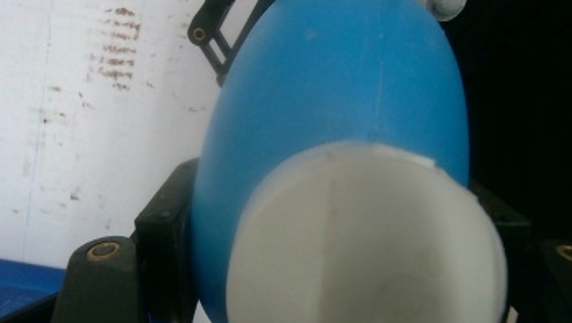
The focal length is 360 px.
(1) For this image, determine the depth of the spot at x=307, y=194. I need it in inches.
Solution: 2.2 inches
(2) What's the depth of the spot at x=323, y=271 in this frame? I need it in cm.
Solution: 5.4 centimetres
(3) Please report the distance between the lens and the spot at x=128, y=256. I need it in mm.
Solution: 68 millimetres
